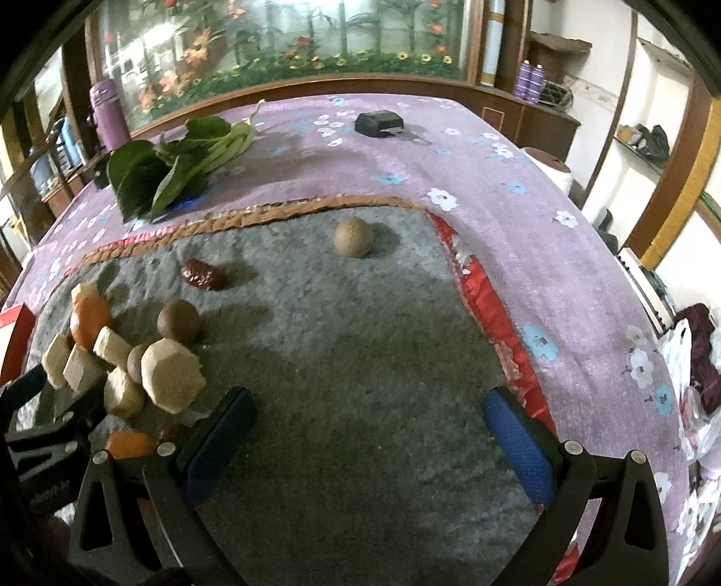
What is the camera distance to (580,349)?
0.406 ft

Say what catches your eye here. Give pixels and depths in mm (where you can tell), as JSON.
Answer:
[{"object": "brown ball fruit", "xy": [354, 238], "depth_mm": 146}, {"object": "date", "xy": [204, 275], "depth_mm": 137}, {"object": "small orange", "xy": [129, 444]}]

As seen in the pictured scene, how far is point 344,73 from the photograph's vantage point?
0.884 meters

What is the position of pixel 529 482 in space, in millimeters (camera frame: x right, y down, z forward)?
(50, 54, 63)

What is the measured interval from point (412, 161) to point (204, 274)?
21.9cm

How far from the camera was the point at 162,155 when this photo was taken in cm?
16.4

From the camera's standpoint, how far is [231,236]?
16.6 centimetres

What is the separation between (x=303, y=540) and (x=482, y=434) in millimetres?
83

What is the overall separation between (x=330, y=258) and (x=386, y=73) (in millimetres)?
1273

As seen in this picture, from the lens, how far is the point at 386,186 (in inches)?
8.47

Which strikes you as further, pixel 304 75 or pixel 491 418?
pixel 304 75

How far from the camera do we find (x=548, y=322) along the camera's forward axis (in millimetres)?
136

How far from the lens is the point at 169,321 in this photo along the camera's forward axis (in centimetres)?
10.8

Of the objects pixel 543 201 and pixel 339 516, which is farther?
pixel 543 201

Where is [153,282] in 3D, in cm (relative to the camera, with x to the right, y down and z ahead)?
(-14.6, -1.9, 14.7)

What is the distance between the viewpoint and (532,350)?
12.2 cm

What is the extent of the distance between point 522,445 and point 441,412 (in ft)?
0.131

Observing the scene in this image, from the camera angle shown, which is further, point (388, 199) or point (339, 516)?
point (388, 199)
